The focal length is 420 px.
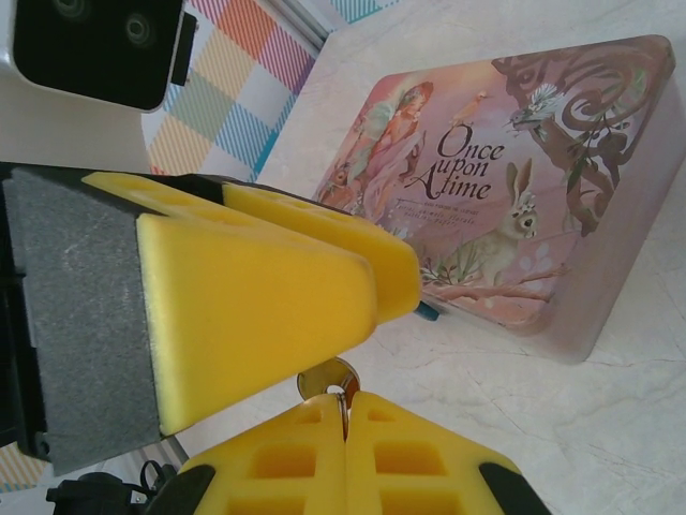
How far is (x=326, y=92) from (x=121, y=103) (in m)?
0.605

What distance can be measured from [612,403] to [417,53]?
18.25 inches

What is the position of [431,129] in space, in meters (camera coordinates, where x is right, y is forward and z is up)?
(0.072, 0.322, 0.099)

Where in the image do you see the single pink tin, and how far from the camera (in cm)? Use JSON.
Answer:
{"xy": [516, 204], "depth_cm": 24.1}

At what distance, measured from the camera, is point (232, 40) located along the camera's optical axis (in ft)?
2.419

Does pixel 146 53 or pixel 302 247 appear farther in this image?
pixel 146 53

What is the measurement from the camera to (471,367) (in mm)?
312

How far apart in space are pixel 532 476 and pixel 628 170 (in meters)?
0.185

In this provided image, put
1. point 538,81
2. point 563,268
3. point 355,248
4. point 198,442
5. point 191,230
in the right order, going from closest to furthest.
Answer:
1. point 191,230
2. point 355,248
3. point 563,268
4. point 538,81
5. point 198,442

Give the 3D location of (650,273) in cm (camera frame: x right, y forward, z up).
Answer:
(19.1, 25.5, -0.9)

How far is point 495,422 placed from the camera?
28.3 cm

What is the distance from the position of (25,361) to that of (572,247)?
0.220 metres

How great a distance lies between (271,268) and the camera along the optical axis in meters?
0.067

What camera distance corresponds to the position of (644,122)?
0.685 ft

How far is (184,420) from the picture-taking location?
6.5cm

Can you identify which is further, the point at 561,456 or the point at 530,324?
the point at 561,456

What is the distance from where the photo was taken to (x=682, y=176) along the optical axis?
0.265 metres

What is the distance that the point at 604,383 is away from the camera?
248 mm
